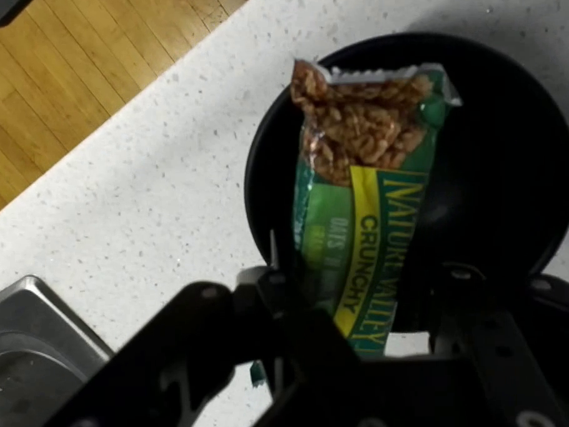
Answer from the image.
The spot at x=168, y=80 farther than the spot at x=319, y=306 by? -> Roughly 0.087m farther from the camera.
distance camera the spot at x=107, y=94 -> I'd estimate 1.091m.
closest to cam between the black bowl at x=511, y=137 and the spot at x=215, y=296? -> The spot at x=215, y=296, it seems.
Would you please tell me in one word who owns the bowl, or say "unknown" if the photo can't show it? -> Unknown
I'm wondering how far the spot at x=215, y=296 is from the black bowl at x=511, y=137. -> approx 0.132m
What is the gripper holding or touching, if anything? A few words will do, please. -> A Nature Valley snack packet
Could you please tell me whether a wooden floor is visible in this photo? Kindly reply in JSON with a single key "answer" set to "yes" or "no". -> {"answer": "yes"}
